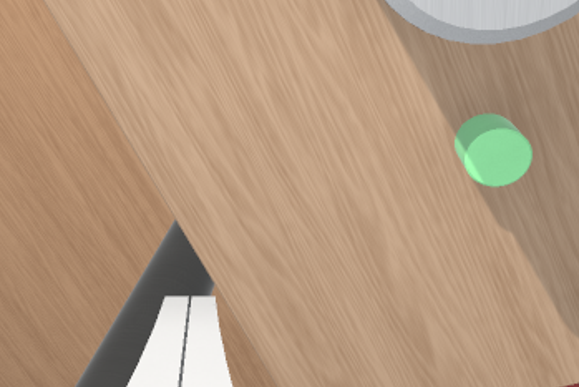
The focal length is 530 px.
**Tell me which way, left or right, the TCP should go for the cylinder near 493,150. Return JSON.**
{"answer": "right"}

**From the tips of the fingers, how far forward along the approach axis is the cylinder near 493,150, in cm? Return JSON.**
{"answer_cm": 10.9}

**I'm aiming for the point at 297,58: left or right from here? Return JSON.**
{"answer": "right"}

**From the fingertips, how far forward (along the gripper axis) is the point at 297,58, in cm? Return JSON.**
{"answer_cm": 15.2}

